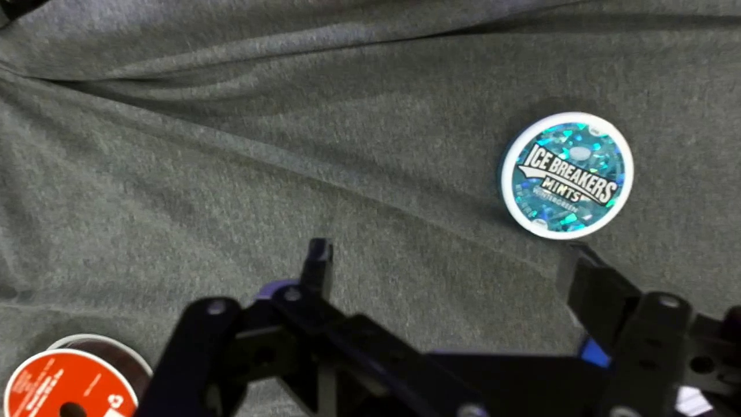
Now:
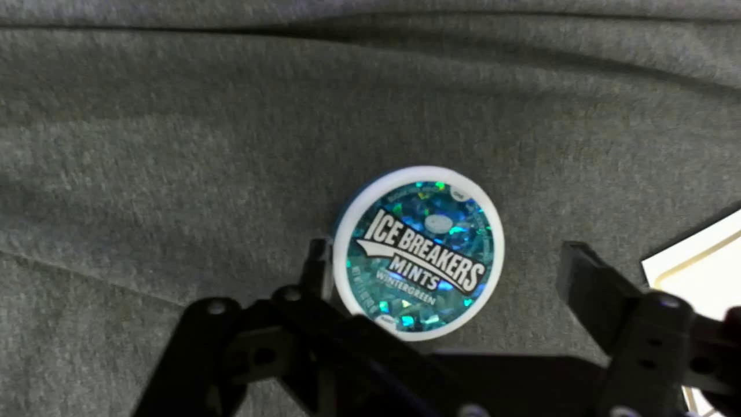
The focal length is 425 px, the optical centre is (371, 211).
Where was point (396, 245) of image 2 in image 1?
[547, 170]
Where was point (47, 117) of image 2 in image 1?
[326, 100]
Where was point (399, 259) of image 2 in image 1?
[549, 179]
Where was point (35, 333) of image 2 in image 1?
[320, 230]
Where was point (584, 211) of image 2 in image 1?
[708, 142]
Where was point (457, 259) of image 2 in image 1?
[594, 179]
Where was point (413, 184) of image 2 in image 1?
[559, 125]
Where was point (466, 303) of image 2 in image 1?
[602, 212]
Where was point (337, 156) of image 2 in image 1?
[501, 111]
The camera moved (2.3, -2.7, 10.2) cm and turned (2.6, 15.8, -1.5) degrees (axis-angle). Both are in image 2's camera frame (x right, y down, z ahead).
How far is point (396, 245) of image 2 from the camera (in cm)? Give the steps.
Same point in image 1: (547, 170)
Lens distortion: small
Corrected for the turn = (547, 170) rotated by (-2.6, -15.8, 1.5) degrees = (421, 194)
Disparity in y = 194 − 245 = -51 px
Pixels from centre = 194 − 211 = -17 px
Depth = (focal length × move down − pixels from centre × move ahead) / disparity = (425 × (-2.7) − (-17) × 10.2) / (-51) = (-1147.5 − (-173.4)) / (-51) = -974.1 / (-51) = 19.1 cm
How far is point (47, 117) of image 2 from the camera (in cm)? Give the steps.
Same point in image 1: (326, 100)
Lens distortion: small
Corrected for the turn = (326, 100) rotated by (-2.6, -15.8, 1.5) degrees = (205, 111)
Disparity in x = 205 − 47 = 158 px
Pixels from centre = 205 − 371 = -166 px
Depth = (focal length × move right − pixels from centre × move ahead) / disparity = (425 × 2.3 − (-166) × 10.2) / 158 = (977.5 − (-1693.2)) / 158 = 2670.7 / 158 = 16.9 cm
